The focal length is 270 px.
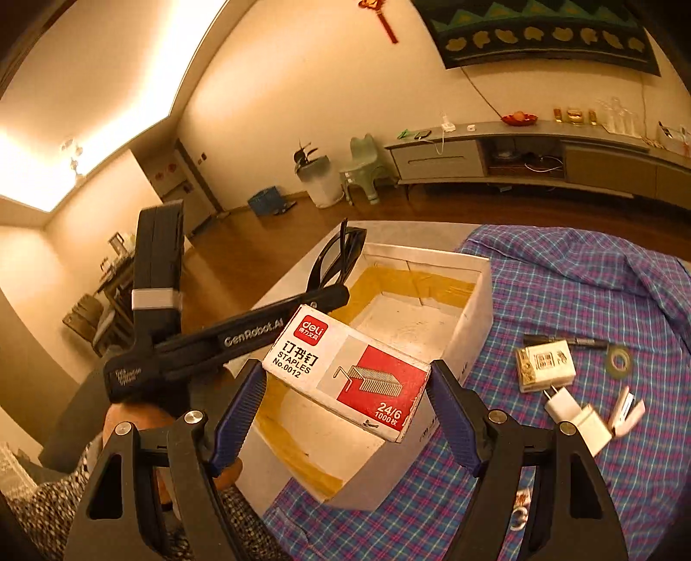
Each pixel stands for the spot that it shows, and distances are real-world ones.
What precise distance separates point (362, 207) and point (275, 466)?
6.547 ft

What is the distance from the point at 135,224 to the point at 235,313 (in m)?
2.986

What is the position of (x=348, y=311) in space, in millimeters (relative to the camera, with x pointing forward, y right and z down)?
(468, 6, 32)

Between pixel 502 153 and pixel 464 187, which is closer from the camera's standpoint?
pixel 502 153

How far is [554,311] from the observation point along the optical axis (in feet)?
1.015

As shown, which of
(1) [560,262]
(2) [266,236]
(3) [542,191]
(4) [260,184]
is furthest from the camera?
(4) [260,184]

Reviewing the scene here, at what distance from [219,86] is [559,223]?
12.067 ft

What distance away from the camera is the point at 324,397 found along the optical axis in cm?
10.1

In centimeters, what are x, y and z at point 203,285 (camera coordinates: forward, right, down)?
(245.5, -144.2, -8.0)

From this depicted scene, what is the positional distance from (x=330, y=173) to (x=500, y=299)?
86.04 inches

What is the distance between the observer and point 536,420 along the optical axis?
0.226m

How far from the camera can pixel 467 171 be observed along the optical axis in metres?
1.313

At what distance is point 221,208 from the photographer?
4865mm

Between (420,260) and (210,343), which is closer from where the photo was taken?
(210,343)

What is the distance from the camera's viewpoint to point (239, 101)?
7.685 feet

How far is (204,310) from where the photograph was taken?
2002 mm

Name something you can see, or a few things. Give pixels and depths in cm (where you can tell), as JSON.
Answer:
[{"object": "box", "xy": [476, 310], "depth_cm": 26.6}, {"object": "tape roll", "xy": [618, 362]}, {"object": "small white stapler", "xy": [626, 411]}, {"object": "small white carton", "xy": [547, 364], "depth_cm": 24.5}, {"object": "white plug adapter", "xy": [565, 405]}, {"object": "blue plaid cloth", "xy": [604, 303]}]

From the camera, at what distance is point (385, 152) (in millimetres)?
1918
